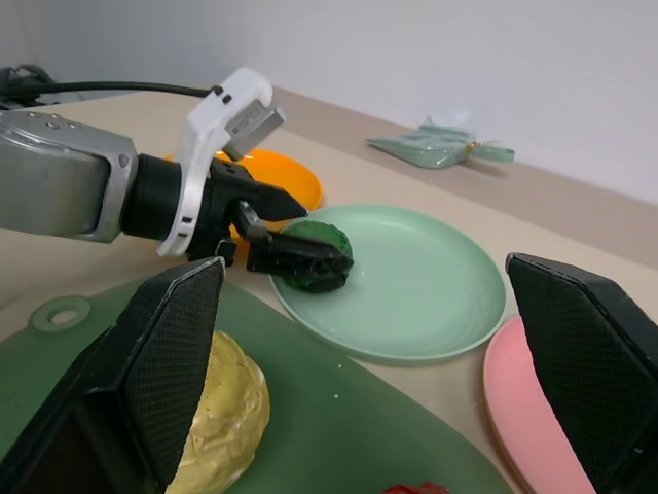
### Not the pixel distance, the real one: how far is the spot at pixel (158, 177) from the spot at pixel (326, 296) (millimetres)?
152 mm

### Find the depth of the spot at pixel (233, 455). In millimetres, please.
169 mm

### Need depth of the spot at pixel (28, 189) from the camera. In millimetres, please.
185 mm

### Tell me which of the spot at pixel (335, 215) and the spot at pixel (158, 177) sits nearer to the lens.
The spot at pixel (158, 177)

